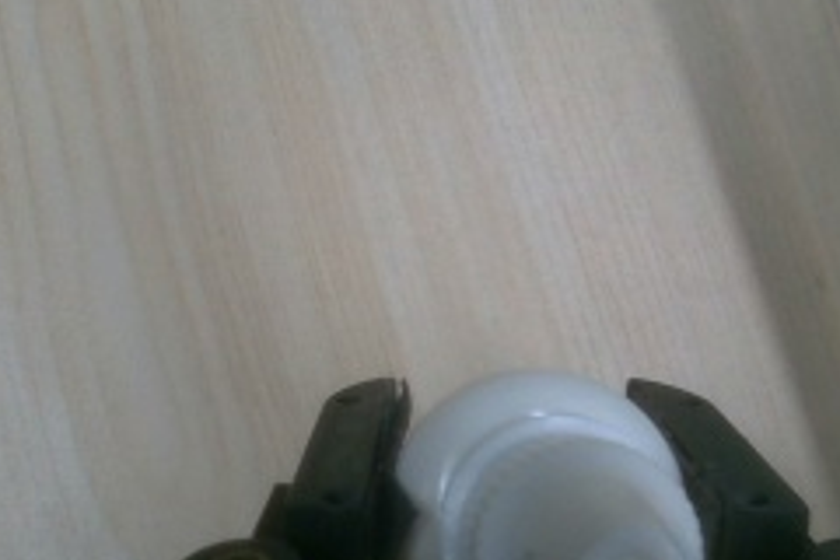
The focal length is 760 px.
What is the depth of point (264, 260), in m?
0.141
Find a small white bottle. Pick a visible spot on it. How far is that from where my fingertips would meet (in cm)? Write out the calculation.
Where the fingertips would meet: at (499, 432), depth ~ 11.2 cm
Small white bottle: at (540, 533), depth ~ 6.8 cm
Ahead = object depth - fingertip depth = 6.8 - 11.2 = -4.4 cm
Right of the fingertips ~ 0.0 cm
Down from the fingertips ~ 0.7 cm
Distance = sqrt(ahead**2 + right**2 + down**2) = sqrt((-4.4)**2 + 0.0**2 + 0.7**2) = 4.5 cm
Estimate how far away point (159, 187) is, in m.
0.141
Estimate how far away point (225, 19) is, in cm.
14.3
